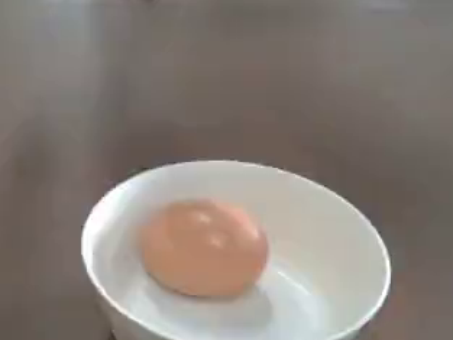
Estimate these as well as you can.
**Which of these is longer in real life, the brown egg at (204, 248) or the white bowl at (313, 294)?**
the white bowl

**To get to the brown egg in this view, which way must the white bowl at (313, 294) slide, left or right?**
left

